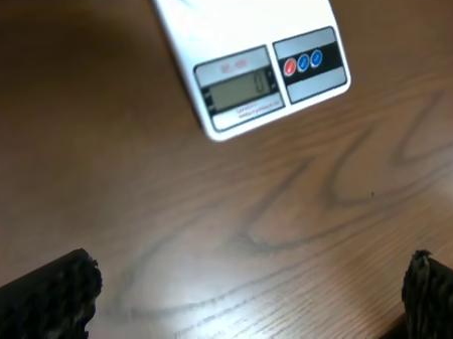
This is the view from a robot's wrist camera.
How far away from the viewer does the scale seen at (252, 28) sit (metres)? around 0.269 metres
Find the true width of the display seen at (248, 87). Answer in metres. around 0.020 metres
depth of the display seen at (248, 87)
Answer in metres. around 0.272 metres
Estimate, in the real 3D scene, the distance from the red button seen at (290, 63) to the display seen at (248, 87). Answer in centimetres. around 4.6 centimetres
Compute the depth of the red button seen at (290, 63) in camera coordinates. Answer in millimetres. around 286 millimetres
